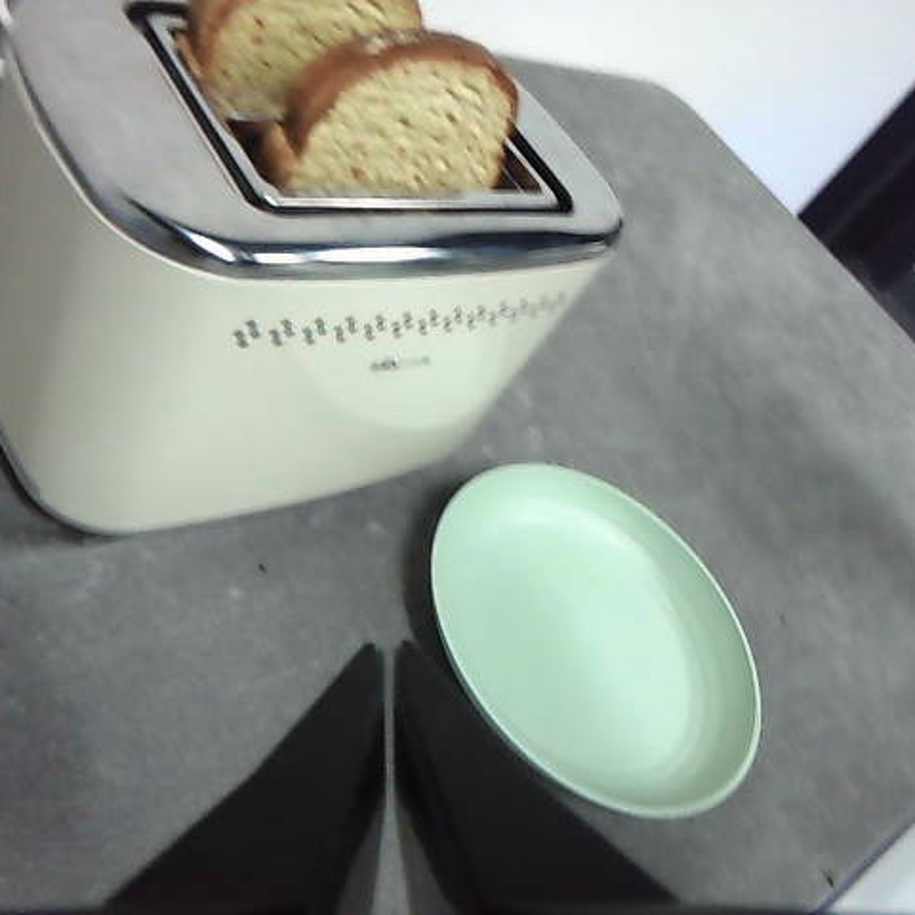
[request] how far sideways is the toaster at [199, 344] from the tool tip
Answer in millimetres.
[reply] left 65 mm
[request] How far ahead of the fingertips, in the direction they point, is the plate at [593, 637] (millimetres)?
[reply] 312 mm
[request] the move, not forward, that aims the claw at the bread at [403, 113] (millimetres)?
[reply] right 4 mm, up 78 mm
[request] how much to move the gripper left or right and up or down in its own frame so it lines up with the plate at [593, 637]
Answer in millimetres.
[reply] right 112 mm, down 191 mm
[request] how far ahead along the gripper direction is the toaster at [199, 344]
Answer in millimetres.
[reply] 180 mm
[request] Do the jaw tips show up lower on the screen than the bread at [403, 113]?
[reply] yes
